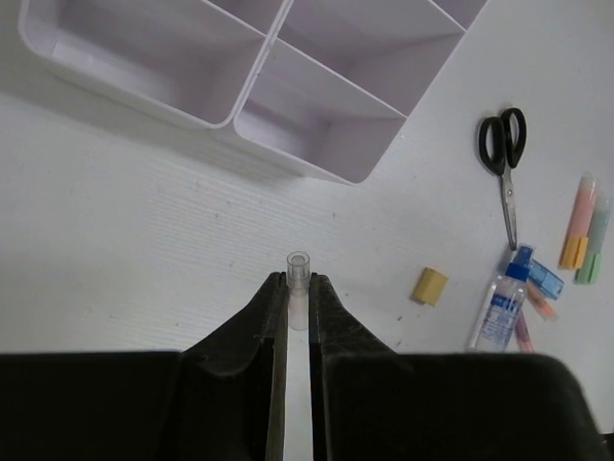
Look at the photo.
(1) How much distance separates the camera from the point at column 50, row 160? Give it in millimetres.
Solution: Depth: 241 mm.
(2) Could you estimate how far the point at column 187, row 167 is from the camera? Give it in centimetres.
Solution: Its depth is about 28 cm.
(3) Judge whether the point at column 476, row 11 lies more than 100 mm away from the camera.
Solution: Yes
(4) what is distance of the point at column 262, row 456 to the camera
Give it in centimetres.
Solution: Roughly 7 cm from the viewpoint.
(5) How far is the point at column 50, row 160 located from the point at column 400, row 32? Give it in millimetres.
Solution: 222 mm
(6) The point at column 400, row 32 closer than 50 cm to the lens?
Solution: Yes
